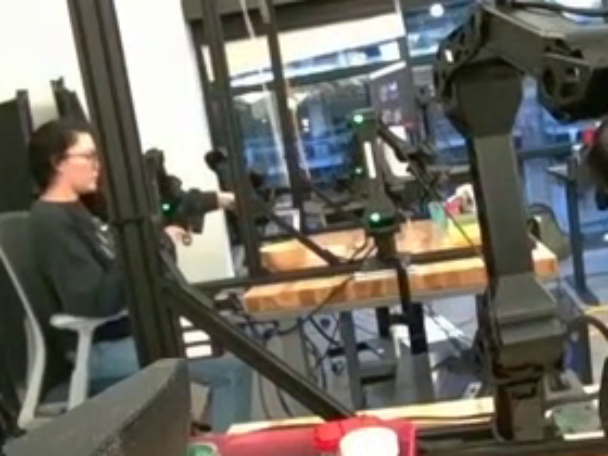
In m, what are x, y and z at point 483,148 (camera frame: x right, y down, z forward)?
(0.171, -0.074, 0.670)

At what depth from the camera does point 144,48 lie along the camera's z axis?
3949 millimetres

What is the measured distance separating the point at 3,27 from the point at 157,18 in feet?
2.66

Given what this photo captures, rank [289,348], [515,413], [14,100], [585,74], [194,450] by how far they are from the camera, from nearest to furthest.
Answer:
[585,74] → [194,450] → [515,413] → [289,348] → [14,100]

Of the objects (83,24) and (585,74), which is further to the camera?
(83,24)

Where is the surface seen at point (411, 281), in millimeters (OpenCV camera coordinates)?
(266, 132, 1727)

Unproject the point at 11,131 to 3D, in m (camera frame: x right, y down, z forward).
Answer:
(-1.442, -0.473, 3.640)

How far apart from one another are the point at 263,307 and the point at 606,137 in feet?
4.82

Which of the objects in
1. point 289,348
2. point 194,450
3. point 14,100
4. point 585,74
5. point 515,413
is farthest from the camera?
point 14,100

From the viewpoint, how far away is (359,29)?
432.1 centimetres

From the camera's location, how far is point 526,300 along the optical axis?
657mm

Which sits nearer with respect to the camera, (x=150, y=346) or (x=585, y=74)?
(x=585, y=74)

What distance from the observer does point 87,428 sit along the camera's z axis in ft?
0.27

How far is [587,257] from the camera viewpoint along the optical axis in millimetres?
4382

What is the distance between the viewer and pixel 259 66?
319.0cm

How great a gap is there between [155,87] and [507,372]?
3.53 meters

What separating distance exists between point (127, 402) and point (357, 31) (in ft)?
14.48

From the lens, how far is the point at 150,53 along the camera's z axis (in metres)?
3.95

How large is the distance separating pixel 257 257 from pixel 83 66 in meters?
1.31

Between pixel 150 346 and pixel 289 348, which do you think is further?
pixel 289 348

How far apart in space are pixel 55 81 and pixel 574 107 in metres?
3.94

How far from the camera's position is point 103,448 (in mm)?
76

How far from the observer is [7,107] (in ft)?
12.00
